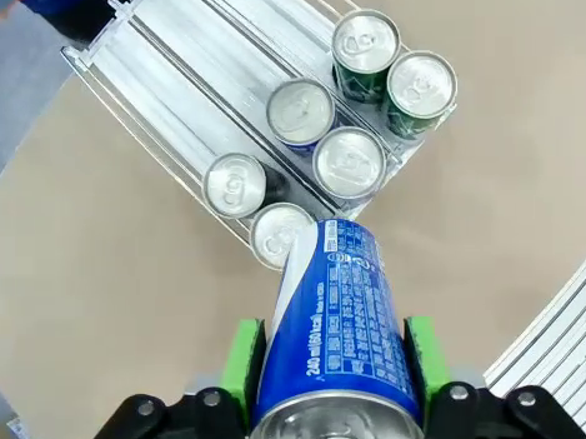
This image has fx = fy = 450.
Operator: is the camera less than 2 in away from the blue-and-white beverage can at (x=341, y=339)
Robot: No.
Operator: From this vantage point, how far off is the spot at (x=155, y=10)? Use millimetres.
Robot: 482 mm.
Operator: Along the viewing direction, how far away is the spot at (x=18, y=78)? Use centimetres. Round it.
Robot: 153 cm.
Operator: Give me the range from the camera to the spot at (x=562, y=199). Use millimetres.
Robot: 422 mm.
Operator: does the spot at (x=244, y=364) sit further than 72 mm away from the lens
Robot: Yes.
